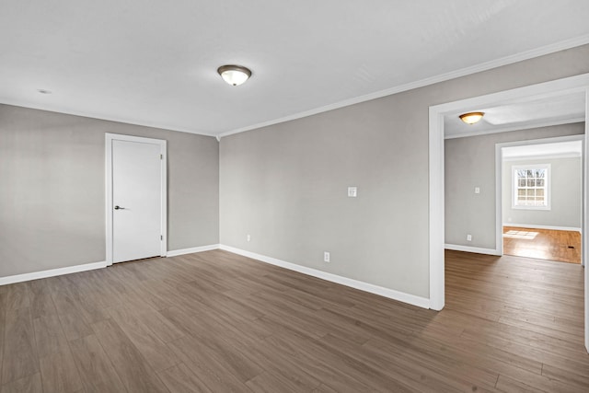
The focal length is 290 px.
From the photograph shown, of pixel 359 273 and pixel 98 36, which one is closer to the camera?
pixel 98 36

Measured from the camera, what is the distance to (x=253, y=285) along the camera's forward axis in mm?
3883

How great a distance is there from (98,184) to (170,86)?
2.47m

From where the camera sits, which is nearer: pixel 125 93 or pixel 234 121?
pixel 125 93

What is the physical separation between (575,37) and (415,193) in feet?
5.88

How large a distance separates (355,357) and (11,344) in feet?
9.43

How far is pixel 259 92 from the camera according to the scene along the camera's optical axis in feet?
11.8

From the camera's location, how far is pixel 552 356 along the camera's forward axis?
221cm

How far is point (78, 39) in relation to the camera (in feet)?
7.55

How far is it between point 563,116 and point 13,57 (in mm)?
7358

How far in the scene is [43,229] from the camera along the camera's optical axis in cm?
421

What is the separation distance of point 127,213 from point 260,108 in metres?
3.00

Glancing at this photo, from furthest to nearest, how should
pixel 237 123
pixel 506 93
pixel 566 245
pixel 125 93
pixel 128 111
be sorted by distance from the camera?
pixel 566 245, pixel 237 123, pixel 128 111, pixel 125 93, pixel 506 93

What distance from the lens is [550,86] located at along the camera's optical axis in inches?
95.7

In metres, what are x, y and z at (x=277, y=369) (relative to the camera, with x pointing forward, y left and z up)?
(2.09, 0.12, -1.26)

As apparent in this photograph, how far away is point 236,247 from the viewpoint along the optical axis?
5.79 meters

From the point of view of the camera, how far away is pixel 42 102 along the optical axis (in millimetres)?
3988

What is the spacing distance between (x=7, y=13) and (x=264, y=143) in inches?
139

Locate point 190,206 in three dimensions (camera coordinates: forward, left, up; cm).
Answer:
(580, 210, -21)

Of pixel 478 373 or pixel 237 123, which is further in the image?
pixel 237 123

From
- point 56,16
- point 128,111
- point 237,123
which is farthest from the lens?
point 237,123

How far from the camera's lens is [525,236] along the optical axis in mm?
7922

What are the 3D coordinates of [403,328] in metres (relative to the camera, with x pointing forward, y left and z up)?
(2.69, -1.03, -1.24)
